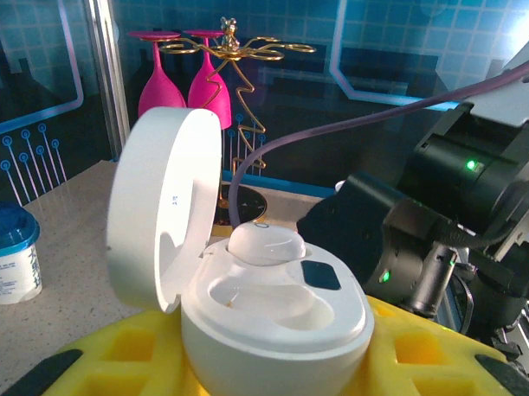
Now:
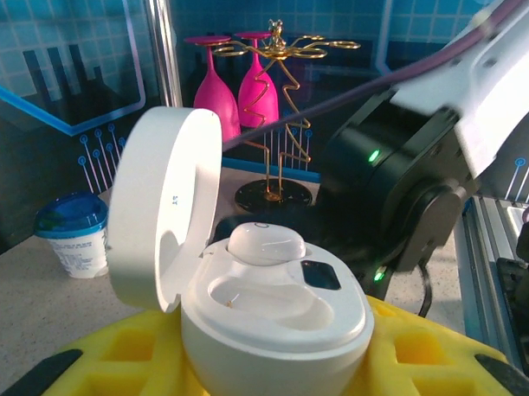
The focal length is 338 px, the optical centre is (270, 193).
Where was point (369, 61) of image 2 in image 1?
[322, 66]
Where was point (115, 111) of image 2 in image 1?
[47, 110]
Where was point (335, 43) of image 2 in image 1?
[291, 46]
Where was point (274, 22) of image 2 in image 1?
[227, 21]
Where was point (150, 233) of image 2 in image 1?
on the gripper
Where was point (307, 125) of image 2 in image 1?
[262, 130]
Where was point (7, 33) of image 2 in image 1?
out of view
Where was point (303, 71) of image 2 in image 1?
[256, 73]
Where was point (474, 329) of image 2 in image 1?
hidden
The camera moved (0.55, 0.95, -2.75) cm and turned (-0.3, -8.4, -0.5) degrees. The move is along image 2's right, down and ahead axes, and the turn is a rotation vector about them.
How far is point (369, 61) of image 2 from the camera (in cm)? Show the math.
Match in image 1: (322, 66)
Lens distortion: small
Corrected for the turn = (322, 66) rotated by (0.3, 8.4, 0.5) degrees = (376, 60)
Parallax in x = 376 - 369 = 7 px, too small to triangulate
Depth ≈ 66.6 cm
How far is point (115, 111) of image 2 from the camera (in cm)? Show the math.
Match in image 1: (47, 110)
Lens distortion: small
Corrected for the turn = (47, 110) rotated by (0.3, 8.4, 0.5) degrees = (113, 113)
Parallax in x = 113 - 115 = -2 px, too small to triangulate
Depth ≈ 72.7 cm
